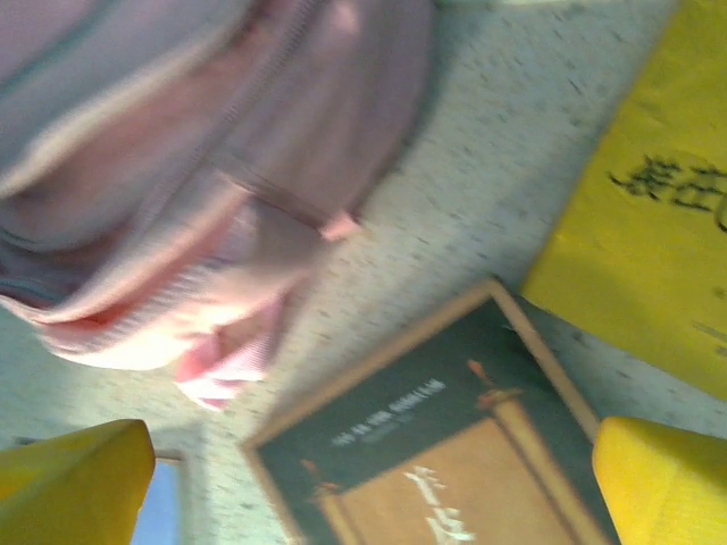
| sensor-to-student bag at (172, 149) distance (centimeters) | 18.2 |
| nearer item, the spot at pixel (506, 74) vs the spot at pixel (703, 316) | spot at pixel (703, 316) |
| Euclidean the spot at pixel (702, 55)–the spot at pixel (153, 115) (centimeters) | 20.1 |
